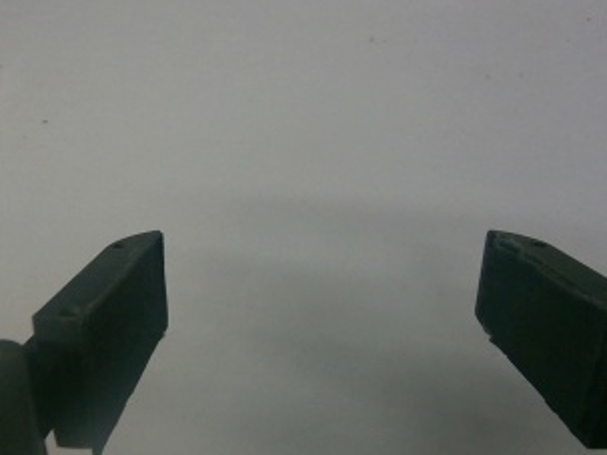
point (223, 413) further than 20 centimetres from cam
no
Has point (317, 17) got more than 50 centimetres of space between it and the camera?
no
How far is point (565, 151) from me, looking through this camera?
roughly 15.5 centimetres
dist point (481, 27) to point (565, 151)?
roughly 7.2 centimetres
